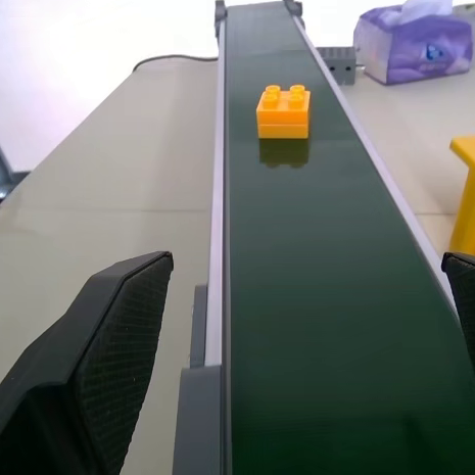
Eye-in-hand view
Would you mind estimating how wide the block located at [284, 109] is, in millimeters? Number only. 30
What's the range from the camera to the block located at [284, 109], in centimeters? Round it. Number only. 23
